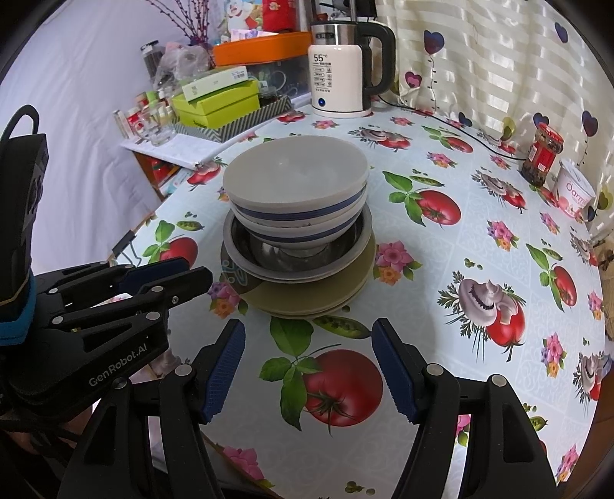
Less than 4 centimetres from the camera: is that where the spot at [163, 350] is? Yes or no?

No.

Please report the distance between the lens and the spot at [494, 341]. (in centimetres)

About 17.0 centimetres.

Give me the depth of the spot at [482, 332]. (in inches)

About 7.0 inches.

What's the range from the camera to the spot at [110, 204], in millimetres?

About 780 millimetres.

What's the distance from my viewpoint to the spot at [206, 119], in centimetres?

About 42.3 centimetres.

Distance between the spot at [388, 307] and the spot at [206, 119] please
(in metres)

About 0.514 metres.

